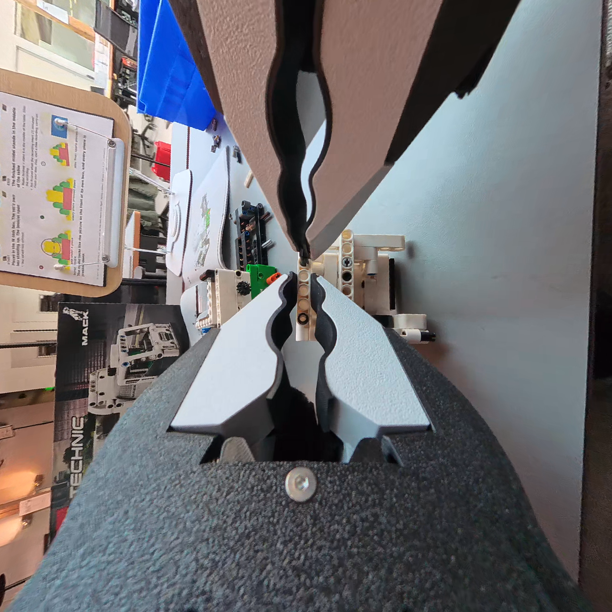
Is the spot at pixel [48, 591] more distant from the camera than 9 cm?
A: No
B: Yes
A
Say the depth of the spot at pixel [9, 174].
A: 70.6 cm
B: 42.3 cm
B
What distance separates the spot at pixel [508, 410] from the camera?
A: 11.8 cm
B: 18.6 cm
A
